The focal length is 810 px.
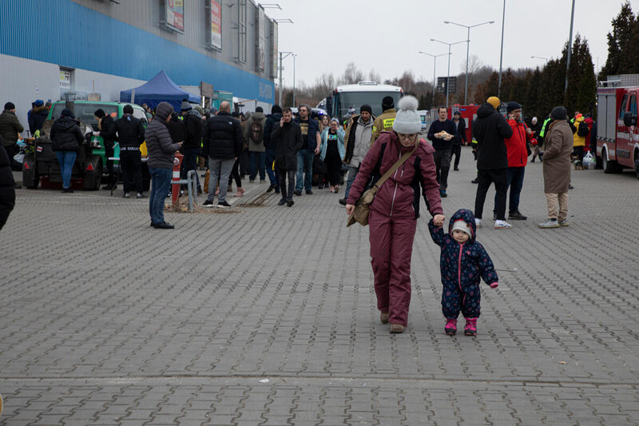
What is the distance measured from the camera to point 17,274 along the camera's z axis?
8555 millimetres

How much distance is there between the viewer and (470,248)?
6152mm

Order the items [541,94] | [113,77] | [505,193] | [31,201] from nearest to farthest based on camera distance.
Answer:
[505,193] → [31,201] → [113,77] → [541,94]

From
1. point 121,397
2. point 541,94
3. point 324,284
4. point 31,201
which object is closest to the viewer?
point 121,397

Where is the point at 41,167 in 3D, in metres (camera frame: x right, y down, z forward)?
(-6.13, -1.00, 17.95)

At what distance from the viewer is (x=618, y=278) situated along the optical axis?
28.0 feet

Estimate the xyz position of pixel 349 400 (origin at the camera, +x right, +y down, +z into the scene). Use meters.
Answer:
(0.17, 1.08, 4.70)

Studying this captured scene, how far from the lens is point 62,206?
49.5 feet

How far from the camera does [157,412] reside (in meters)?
4.46

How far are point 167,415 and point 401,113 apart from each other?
121 inches

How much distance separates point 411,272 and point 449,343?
292cm

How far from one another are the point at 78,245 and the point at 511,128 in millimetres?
6646

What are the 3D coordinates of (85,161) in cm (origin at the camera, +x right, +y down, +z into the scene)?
(-513, -114, 1783)

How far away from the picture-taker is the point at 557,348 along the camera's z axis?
5.84m

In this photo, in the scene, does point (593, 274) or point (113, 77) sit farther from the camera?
point (113, 77)

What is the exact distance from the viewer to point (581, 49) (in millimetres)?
44938

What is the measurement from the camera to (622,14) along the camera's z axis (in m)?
42.4

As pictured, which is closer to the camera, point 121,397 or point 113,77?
point 121,397

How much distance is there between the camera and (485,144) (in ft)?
41.2

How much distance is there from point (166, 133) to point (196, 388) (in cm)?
759

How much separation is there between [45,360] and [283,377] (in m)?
1.67

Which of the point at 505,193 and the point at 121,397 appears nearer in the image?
the point at 121,397

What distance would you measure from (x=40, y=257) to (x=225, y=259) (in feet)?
7.15
